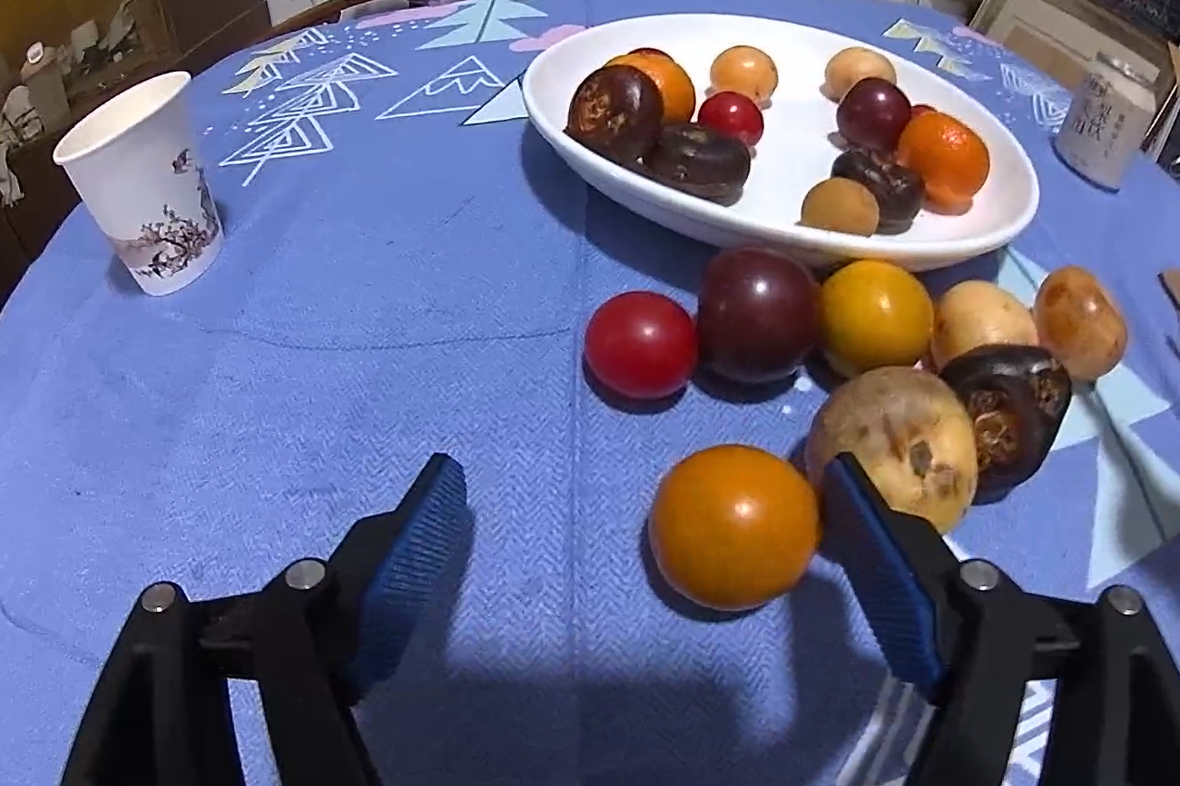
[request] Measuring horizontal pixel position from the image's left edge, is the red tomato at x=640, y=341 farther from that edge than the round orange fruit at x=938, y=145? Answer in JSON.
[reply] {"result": "no"}
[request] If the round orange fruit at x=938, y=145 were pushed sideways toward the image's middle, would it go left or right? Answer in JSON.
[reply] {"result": "left"}
